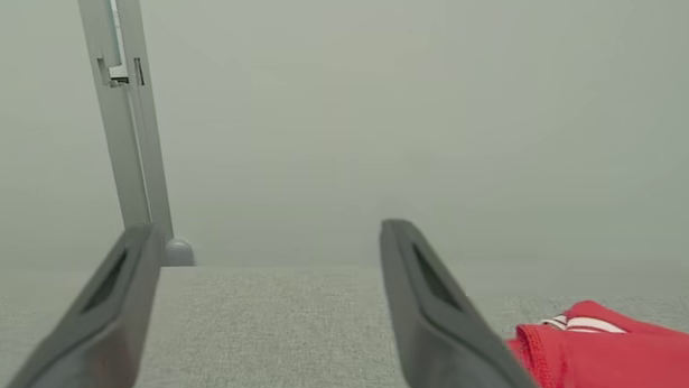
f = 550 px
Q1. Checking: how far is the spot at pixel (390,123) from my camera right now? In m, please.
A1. roughly 0.717 m

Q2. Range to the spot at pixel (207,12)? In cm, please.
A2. roughly 65.8 cm

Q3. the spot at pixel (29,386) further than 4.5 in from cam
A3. no

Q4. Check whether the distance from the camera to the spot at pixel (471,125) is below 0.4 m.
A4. no

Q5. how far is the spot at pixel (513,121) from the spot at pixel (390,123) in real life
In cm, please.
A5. roughly 14.7 cm

